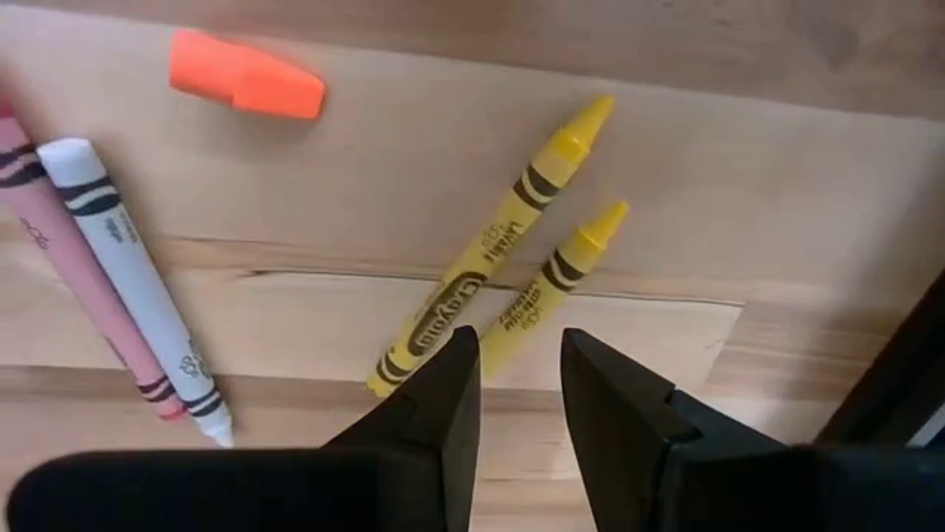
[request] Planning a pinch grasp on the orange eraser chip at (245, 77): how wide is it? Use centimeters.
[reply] 1.1
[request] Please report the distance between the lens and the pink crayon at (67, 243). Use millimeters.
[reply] 98
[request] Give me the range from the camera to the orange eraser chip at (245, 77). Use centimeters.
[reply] 8.3
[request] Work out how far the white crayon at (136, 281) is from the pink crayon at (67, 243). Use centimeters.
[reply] 1.4
